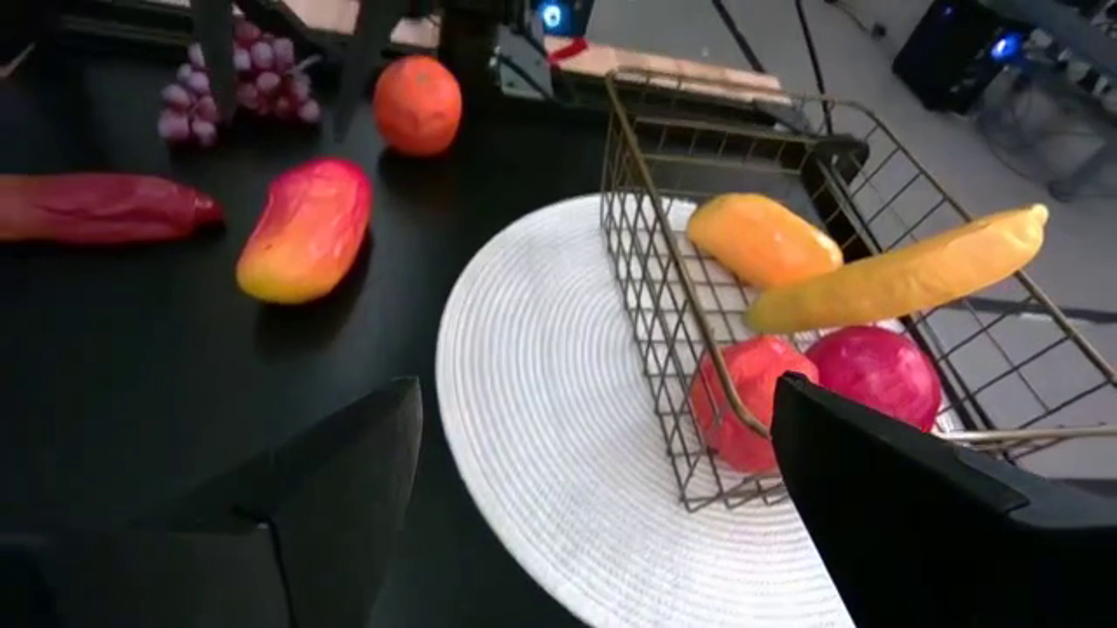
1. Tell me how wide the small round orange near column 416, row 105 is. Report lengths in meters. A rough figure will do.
0.07 meters
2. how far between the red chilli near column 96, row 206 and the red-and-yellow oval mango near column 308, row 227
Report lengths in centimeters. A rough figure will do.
13 centimeters
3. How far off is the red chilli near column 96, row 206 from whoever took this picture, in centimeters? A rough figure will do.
34 centimeters
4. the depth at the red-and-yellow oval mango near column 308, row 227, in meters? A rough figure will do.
0.34 meters
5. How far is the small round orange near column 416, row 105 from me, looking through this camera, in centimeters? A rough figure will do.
43 centimeters
